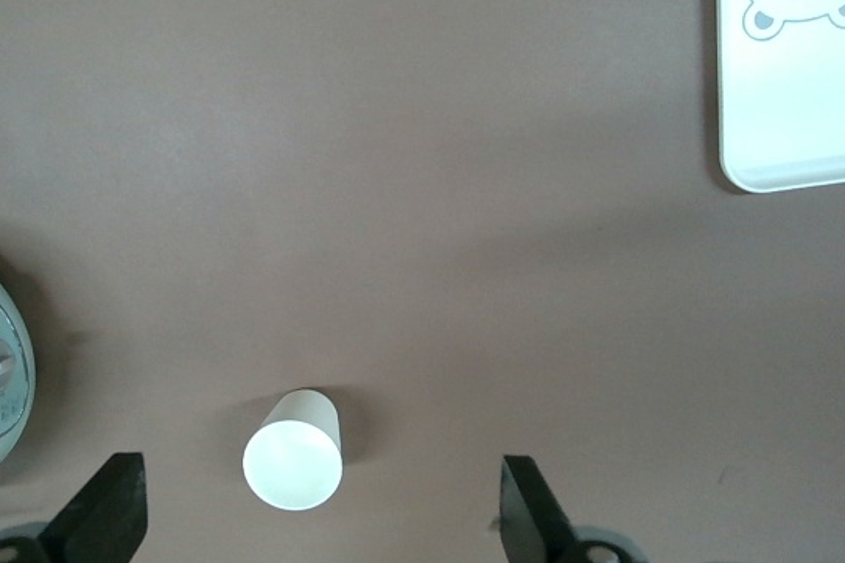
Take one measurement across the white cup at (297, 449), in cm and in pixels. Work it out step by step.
True size ≈ 7.3 cm
Edge pixels: (245, 449), (340, 449)
Size in pixels = 340 − 245 = 95 px
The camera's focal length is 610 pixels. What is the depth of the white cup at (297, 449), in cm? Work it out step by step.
Depth = focal length × true size ÷ size in pixels = 610 × 7.3 ÷ 95 = 46.9 cm
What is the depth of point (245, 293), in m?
0.523
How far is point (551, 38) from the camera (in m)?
0.469
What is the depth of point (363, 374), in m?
0.534
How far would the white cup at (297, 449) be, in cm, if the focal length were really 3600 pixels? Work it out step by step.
Depth = focal length × true size ÷ size in pixels = 3600 × 7.3 ÷ 95 = 276.6 cm
